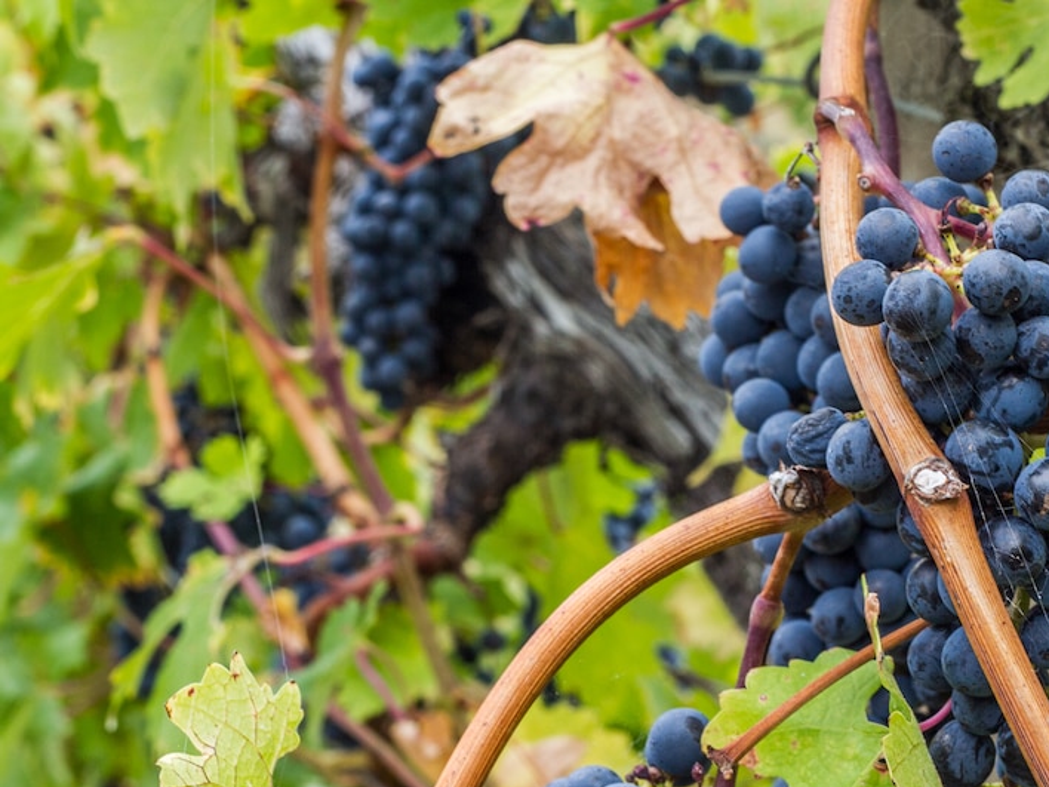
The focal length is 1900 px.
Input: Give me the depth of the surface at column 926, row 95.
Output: Approximately 20.9 inches.
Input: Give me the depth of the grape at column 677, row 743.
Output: Approximately 15.7 inches.
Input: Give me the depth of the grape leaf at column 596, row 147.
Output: Approximately 20.9 inches.
